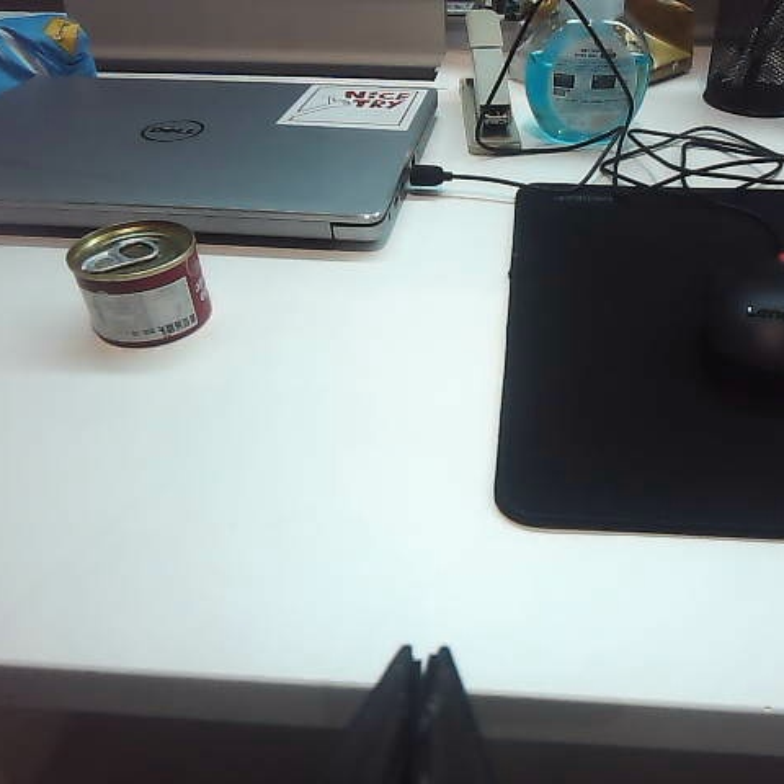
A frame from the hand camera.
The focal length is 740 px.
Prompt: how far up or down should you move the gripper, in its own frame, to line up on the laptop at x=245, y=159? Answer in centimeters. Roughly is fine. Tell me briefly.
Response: It's 4 centimeters down in the gripper's frame.

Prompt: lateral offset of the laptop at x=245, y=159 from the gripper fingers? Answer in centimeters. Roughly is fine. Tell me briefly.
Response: Best guess: 15 centimeters to the left.

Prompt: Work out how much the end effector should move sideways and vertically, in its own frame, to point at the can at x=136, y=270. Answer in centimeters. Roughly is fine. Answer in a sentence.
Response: It's 15 centimeters to the left and 4 centimeters down in the gripper's frame.

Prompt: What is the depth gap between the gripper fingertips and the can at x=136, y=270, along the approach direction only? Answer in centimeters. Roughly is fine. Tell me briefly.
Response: Around 24 centimeters forward.

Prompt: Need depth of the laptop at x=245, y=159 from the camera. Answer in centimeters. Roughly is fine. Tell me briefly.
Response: The camera is 46 centimeters from the laptop at x=245, y=159.

